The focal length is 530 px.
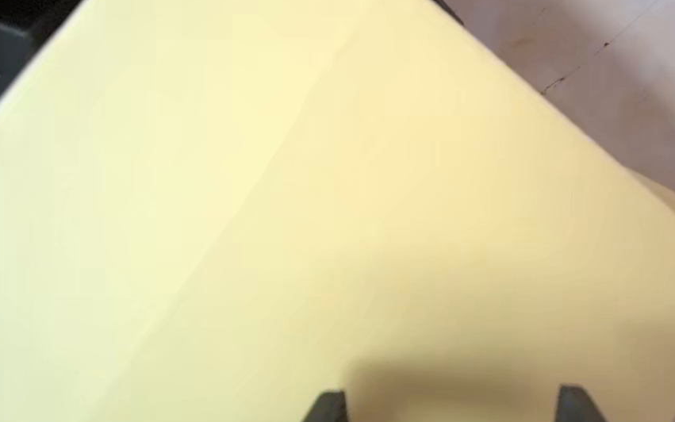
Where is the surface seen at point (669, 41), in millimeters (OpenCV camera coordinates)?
(120, -56, 167)

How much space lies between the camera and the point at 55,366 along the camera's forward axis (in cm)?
10.2

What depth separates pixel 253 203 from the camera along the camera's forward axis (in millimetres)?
102

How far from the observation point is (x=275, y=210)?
0.102 m

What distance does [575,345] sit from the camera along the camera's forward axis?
110 mm

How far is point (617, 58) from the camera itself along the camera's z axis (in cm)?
17.4

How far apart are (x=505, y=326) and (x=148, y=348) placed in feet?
0.211

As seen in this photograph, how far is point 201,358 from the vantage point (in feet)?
0.335

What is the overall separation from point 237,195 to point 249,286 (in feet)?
0.050

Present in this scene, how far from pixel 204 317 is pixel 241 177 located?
0.023 m

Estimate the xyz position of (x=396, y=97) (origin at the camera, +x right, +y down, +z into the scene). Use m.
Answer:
(0.012, -0.021, 0.101)

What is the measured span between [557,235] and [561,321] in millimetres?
17

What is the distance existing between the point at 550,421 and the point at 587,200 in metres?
0.043

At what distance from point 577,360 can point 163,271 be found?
0.082 meters

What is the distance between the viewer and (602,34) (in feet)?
0.587

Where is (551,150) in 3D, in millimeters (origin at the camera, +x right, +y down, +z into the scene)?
(45, -12, 105)

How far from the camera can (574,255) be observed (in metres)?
0.108

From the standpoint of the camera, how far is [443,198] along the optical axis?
0.104 meters
